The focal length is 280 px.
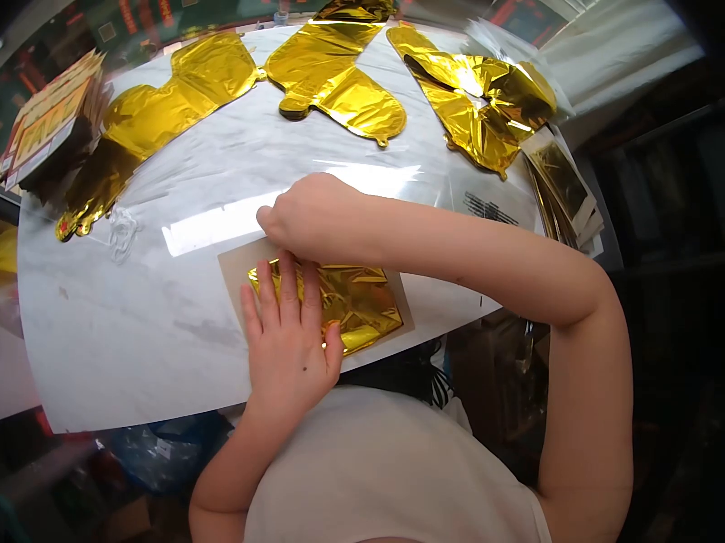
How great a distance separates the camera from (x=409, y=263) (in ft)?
0.66

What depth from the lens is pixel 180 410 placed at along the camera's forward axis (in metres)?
0.25

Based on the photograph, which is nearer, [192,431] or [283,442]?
[283,442]

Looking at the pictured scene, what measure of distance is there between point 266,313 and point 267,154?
0.661ft

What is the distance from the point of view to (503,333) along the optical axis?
0.74m

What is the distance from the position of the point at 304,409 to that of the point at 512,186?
461mm

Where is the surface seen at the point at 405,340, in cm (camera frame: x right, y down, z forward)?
(5.3, 8.5, 33.6)

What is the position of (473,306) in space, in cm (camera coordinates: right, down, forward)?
(15.7, 4.7, 36.8)

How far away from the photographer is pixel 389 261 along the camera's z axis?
0.20 m

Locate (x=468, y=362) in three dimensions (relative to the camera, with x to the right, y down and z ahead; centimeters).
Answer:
(31.8, 26.4, 75.4)

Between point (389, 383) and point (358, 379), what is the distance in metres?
0.05

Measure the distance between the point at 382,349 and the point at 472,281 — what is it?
0.538 ft

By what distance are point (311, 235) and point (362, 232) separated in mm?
41

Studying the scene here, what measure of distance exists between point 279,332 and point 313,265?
0.08m

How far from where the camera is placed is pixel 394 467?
0.705 ft

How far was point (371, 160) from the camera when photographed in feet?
1.17

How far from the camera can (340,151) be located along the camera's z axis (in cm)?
34.7

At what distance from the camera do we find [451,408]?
0.51m

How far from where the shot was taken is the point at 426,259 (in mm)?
200
